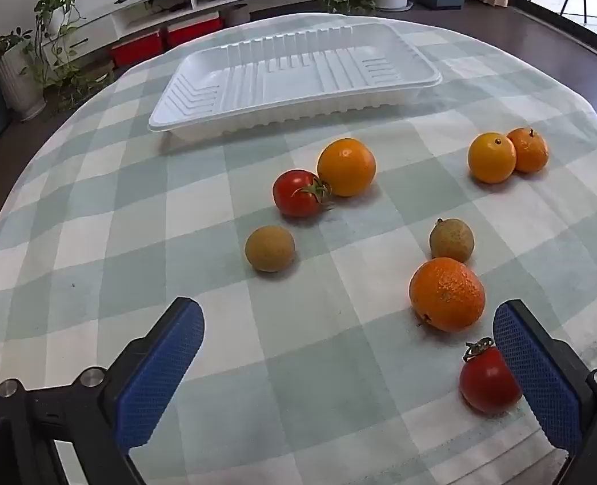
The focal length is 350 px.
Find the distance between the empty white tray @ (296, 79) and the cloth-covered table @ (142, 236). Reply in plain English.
Roughly 25.9cm in a straight line.
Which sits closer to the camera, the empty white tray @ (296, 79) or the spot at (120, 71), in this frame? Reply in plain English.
The empty white tray @ (296, 79), by the look of it.
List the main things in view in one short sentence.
There are orange fruits, two red tomatoes, two small round brown fruits, a white tray, a checkered tablecloth, gripper fingers, and plants in the background.
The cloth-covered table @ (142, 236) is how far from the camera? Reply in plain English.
The cloth-covered table @ (142, 236) sits about 26.4cm away.
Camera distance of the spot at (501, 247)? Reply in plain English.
That's 20.5cm.
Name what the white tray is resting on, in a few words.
A checkered tablecloth
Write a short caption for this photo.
Robot gripper over a table of produce
